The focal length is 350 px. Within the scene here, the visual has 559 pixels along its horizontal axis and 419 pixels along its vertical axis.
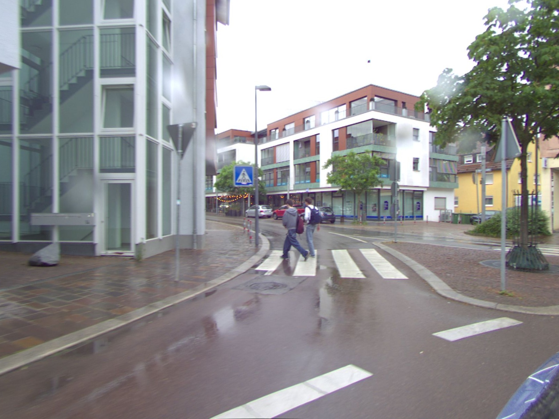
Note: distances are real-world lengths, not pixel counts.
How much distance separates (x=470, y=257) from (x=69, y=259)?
10.7 meters

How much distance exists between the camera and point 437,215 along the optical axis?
38.1 m

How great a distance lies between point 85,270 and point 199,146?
5.86m

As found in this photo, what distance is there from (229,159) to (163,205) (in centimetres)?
3791

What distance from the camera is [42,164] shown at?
477 inches

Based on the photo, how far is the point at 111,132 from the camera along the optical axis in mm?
9477

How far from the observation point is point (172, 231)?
1207 centimetres

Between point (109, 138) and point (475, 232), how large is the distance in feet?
57.3

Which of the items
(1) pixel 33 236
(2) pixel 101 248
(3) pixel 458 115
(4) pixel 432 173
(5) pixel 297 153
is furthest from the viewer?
(5) pixel 297 153

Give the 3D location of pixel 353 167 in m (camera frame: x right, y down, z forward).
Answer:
(6.34, -3.47, 30.09)

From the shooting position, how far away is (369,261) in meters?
9.73

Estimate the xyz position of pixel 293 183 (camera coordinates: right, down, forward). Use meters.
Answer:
(1.62, -3.02, 42.27)

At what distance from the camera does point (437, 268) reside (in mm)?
8138

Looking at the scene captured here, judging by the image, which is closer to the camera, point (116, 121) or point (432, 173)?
point (116, 121)

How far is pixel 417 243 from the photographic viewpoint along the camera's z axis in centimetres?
1306

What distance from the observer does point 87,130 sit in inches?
425

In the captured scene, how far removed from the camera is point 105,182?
31.3ft

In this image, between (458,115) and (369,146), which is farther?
(369,146)

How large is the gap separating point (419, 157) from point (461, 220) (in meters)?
8.91

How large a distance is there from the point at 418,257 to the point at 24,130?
470 inches

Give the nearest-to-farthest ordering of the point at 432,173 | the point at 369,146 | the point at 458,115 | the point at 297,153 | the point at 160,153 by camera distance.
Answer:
the point at 458,115, the point at 160,153, the point at 369,146, the point at 432,173, the point at 297,153

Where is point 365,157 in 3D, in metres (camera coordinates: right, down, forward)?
(7.04, -4.15, 29.01)

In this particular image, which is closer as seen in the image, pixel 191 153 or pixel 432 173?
pixel 191 153
